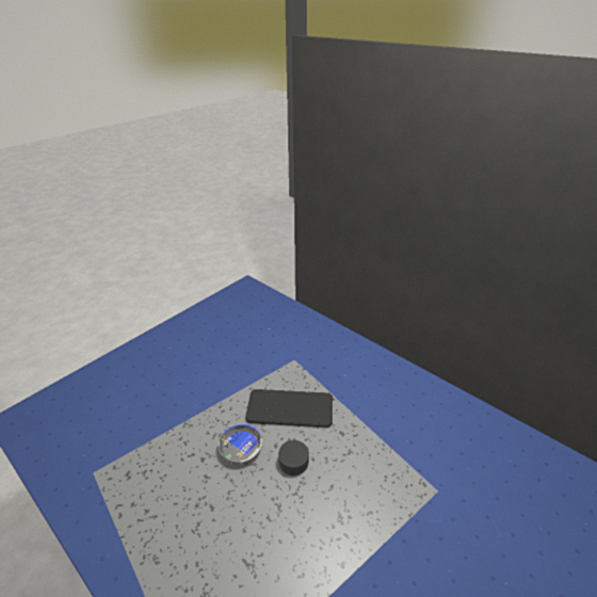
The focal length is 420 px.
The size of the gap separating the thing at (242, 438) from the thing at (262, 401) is 1.6 centimetres.
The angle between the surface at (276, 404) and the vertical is 90°.
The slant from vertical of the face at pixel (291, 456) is 90°.
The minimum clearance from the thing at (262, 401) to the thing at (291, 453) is 4.2 centimetres.
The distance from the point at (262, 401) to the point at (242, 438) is 8.0 centimetres.
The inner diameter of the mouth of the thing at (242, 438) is 6.6 centimetres.
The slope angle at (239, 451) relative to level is 0°.
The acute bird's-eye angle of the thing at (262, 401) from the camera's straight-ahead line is 86°.
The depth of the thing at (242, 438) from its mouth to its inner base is 1.3 centimetres.
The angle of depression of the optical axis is 37°.
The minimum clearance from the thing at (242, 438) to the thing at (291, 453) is 3.1 centimetres.
